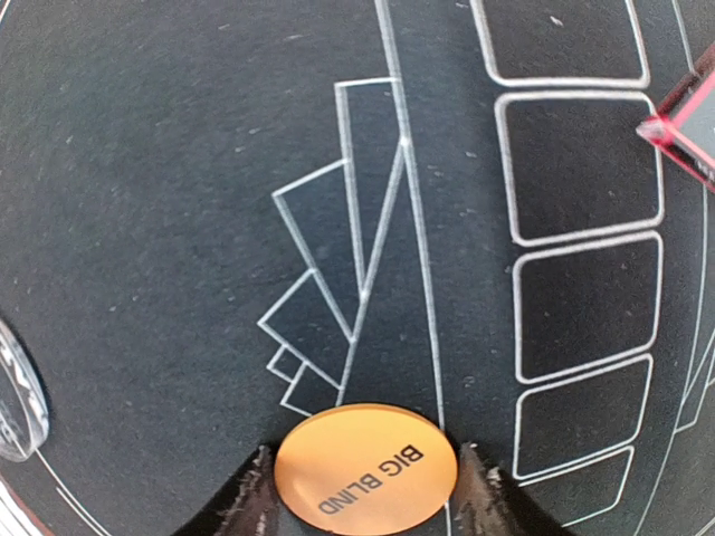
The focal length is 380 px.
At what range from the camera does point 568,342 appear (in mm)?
84

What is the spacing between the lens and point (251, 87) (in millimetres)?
70

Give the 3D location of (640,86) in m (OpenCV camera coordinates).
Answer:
(0.069, -0.044, 0.069)

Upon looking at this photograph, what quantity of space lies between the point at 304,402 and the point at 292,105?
6.7 centimetres

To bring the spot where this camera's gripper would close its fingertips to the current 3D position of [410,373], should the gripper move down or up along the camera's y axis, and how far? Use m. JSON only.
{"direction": "up", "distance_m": 0.029}

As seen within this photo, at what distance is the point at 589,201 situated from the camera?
76mm

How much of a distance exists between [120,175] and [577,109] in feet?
0.35

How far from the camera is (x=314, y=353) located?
0.273 ft

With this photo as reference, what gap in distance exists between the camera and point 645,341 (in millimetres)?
85

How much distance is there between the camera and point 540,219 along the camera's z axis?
0.253 feet

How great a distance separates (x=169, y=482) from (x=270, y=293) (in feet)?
0.25

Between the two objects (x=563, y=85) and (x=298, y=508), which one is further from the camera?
(x=298, y=508)

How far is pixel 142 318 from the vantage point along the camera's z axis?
8.1 cm

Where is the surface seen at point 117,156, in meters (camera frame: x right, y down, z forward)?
(-0.057, -0.025, 0.073)

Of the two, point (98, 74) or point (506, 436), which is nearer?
point (98, 74)

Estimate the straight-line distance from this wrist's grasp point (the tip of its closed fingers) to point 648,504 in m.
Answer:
0.12

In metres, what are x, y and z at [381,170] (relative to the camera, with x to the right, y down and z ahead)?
(0.004, -0.019, 0.075)

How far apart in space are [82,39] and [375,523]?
15.3 centimetres

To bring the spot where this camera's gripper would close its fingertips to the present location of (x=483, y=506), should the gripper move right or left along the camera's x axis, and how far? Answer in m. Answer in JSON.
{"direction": "right", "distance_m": 0.027}

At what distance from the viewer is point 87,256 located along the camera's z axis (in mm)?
78

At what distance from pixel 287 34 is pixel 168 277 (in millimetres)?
60

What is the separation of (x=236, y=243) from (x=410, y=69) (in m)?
0.05

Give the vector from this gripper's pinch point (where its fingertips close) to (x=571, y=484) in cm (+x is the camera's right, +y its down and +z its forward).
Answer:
(6.6, 1.7, 0.4)

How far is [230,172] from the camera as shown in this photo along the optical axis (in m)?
0.07
